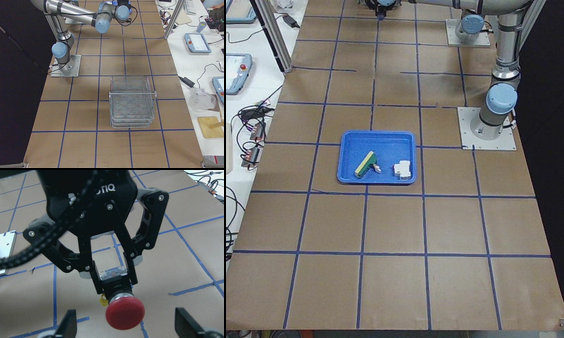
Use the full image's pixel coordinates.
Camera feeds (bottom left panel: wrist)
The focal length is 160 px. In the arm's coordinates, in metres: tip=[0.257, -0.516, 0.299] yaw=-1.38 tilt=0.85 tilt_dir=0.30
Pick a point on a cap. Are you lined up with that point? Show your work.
Cap: pixel (124, 311)
Going straight down, the gripper lands at: (124, 312)
Gap right in the image ≈ 0.001 m
Gap up in the image ≈ 0.000 m
Image right, in the arm's axes = (cos(yaw), sin(yaw)) = (cos(-1.38), sin(-1.38)) = (0.190, -0.982)
Image up, in the arm's axes = (-sin(yaw), cos(yaw)) = (0.982, 0.190)
Move = gap right × image right + gap up × image up = 0.001 × (0.190, -0.982) + 0.000 × (0.982, 0.190) = (0.000, -0.001) m
New position = tip + move = (0.257, -0.516) + (0.000, -0.001) = (0.257, -0.517) m
Distance to move = √(0.000² + (-0.001)²) = 0.001 m
Lined up (within 0.02 m)? 0.001 < 0.02, so yes
